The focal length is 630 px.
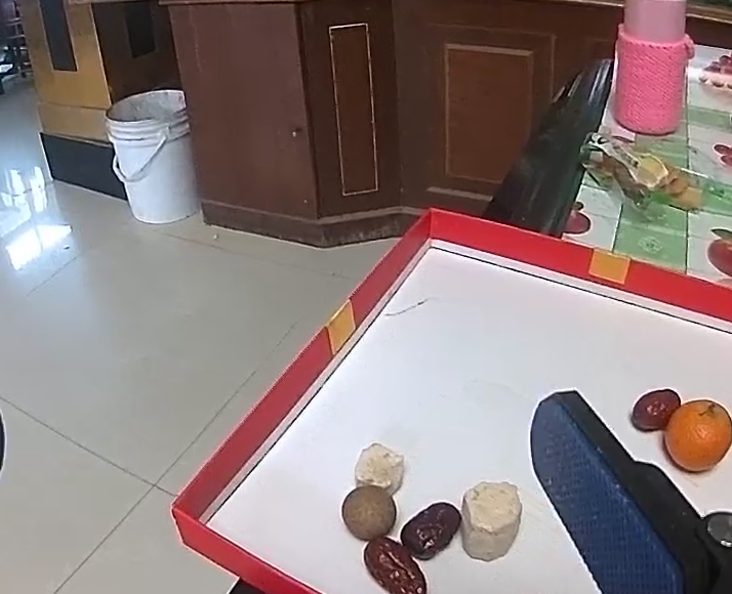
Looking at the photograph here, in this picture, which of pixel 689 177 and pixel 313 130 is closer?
pixel 689 177

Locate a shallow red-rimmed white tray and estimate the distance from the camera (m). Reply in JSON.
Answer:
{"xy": [490, 339], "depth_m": 0.354}

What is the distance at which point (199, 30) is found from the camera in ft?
5.075

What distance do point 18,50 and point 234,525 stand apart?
427.0cm

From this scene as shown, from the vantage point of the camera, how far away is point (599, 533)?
9.0 centimetres

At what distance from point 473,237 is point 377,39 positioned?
126.5 centimetres

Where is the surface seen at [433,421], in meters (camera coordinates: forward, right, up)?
(0.306, 0.034, -0.061)

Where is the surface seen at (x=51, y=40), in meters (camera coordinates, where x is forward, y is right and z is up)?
(1.890, -1.094, 0.891)

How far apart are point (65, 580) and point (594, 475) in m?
1.151

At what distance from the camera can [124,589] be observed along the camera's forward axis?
0.973 meters

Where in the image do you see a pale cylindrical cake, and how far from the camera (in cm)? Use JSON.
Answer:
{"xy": [492, 520], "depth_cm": 23.5}

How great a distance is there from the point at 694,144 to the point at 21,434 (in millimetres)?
1365

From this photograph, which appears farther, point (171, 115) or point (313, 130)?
point (171, 115)

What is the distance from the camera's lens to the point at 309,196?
5.692 feet

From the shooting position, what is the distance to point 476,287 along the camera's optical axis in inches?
15.35

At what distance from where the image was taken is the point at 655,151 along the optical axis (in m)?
0.575

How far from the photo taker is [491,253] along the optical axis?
1.335ft

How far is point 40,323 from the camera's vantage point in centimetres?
155.5

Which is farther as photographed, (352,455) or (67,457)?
(67,457)
